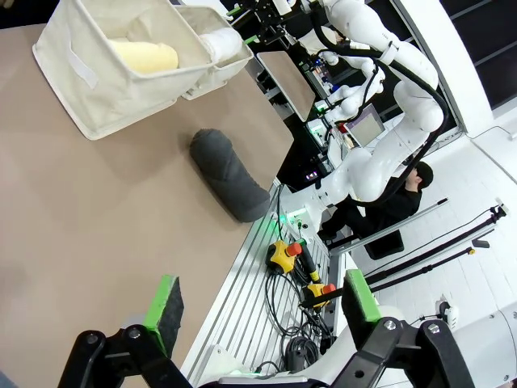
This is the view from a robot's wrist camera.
Query: Longest visible extent of the grey towel at (228, 173) (cm)? A rough figure will do.
Result: 21 cm
Query: Is the grey towel at (228, 173)'s width under 20 cm?
Result: yes
Query: Tell me the distance from the camera to the grey towel at (228, 173). (Unit: cm) A rough figure will do.
Result: 55 cm
